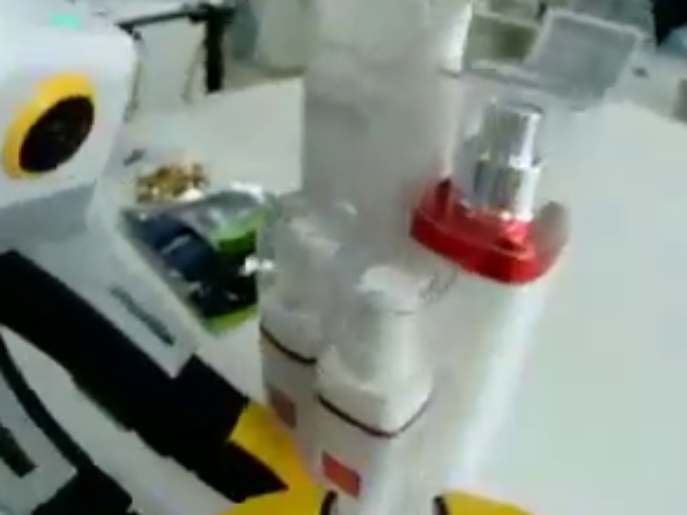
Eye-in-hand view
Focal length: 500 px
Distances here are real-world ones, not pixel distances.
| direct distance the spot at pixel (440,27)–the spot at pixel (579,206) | 38 cm. |
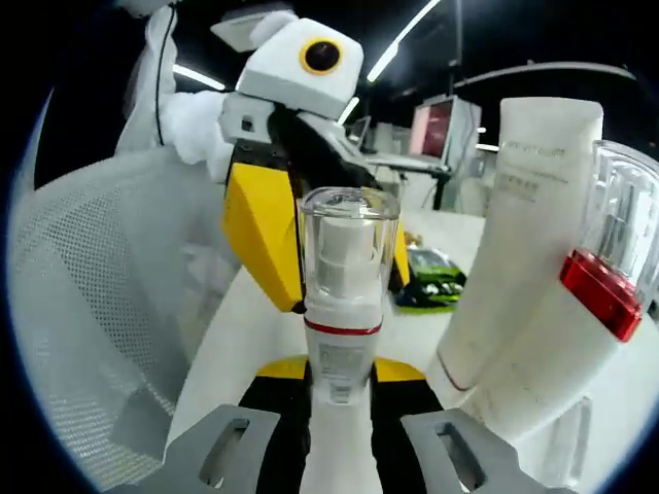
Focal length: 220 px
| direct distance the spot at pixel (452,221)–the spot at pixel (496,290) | 51 cm. |
